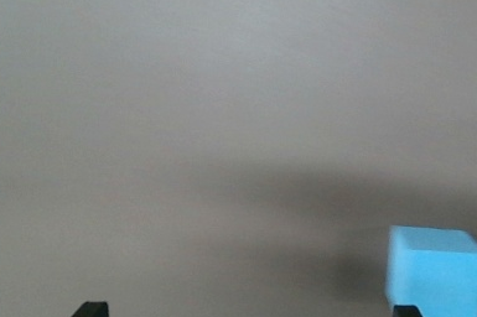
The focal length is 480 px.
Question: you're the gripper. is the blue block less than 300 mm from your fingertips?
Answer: yep

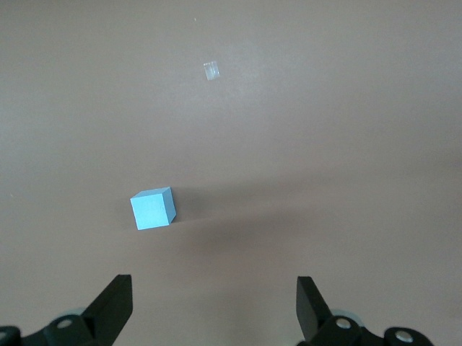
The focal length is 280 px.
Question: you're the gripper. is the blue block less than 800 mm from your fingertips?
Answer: yep

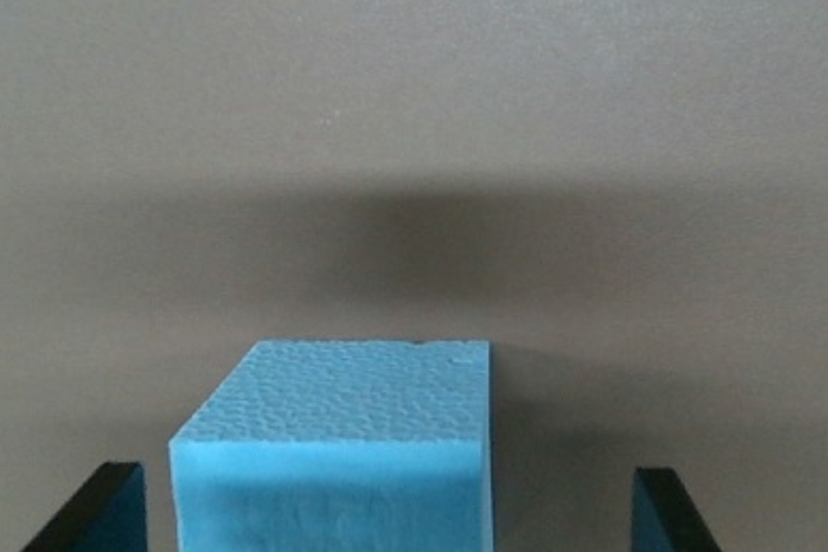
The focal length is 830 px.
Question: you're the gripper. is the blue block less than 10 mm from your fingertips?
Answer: nope

